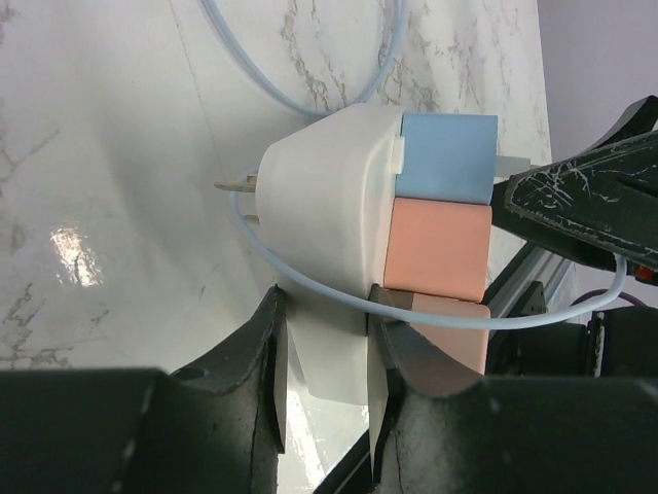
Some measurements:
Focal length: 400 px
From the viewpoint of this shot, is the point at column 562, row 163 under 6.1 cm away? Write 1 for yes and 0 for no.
0
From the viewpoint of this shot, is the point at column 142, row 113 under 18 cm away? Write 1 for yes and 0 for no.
1
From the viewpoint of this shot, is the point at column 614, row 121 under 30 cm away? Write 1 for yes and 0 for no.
0
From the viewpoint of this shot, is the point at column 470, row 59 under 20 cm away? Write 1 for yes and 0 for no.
0
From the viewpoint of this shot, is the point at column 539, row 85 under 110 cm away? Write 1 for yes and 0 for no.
1
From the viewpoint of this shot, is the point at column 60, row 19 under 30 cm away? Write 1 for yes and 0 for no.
1
